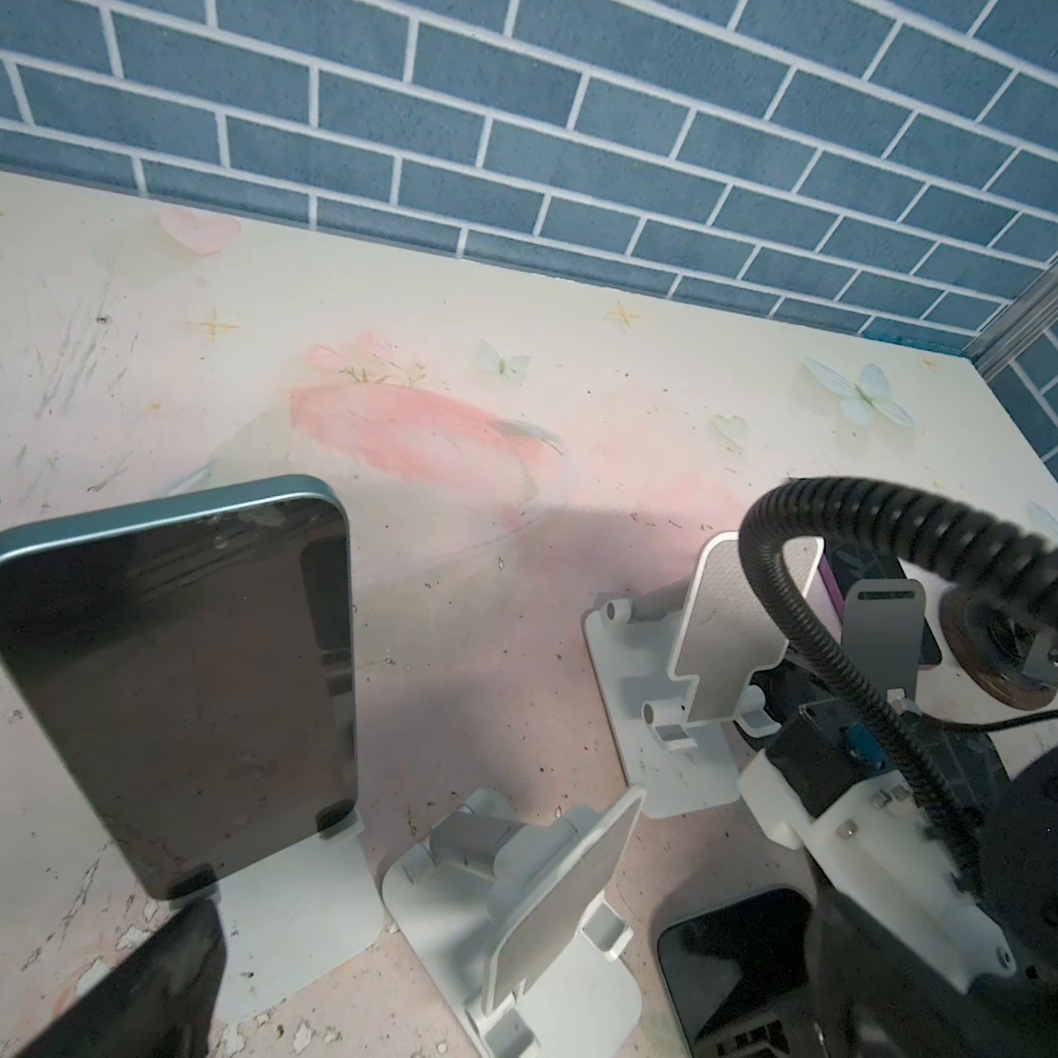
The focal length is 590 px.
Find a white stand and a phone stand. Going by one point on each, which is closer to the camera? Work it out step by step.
White stand: pixel (296, 905), depth ≈ 23.6 cm
Phone stand: pixel (513, 931), depth ≈ 16.0 cm
Comparison: 16.0 < 23.6
Closer to the camera: phone stand
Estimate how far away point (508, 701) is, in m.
0.314
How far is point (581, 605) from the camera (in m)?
0.359
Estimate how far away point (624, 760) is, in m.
0.309
